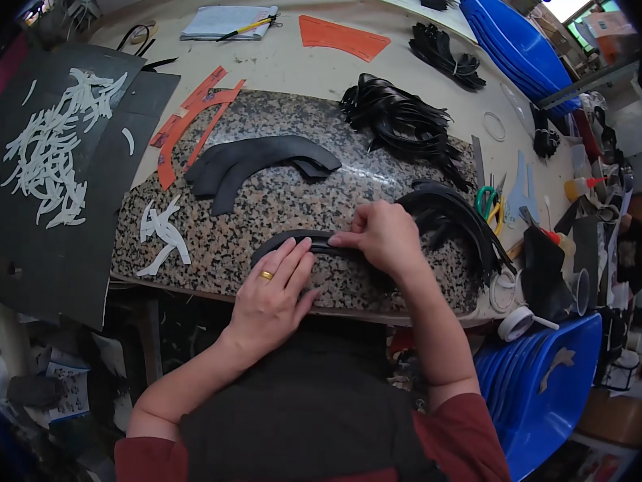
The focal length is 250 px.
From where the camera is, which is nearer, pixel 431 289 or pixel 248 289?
pixel 431 289

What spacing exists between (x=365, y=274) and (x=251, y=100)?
34.7 cm

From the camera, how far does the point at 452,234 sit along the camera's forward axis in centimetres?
38.9

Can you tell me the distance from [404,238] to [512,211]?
1.256 ft

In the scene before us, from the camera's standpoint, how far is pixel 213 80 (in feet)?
1.22

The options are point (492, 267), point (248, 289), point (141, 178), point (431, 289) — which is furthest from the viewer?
point (492, 267)

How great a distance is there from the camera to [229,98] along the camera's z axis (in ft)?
1.17

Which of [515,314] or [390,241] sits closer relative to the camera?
[390,241]

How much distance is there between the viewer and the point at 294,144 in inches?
13.89

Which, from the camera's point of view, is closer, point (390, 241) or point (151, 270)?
point (390, 241)

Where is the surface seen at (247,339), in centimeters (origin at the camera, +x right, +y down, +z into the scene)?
(-9.0, 12.0, 27.5)

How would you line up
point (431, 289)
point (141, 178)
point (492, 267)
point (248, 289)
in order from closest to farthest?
1. point (431, 289)
2. point (248, 289)
3. point (141, 178)
4. point (492, 267)

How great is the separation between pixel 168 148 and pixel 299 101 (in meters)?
0.24

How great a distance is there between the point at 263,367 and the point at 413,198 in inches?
13.37

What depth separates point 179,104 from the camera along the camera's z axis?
357mm

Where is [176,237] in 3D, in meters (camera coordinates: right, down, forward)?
(-0.212, -0.005, 0.319)

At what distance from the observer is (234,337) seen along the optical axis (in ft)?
0.91

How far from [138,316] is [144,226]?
0.61m

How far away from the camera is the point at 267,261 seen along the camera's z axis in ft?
1.04

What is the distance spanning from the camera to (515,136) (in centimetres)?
47.6

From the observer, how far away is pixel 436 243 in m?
0.38

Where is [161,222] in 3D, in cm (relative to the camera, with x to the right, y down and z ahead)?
(-24.2, -2.9, 31.8)

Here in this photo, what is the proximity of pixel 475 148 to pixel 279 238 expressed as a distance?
46.2 centimetres
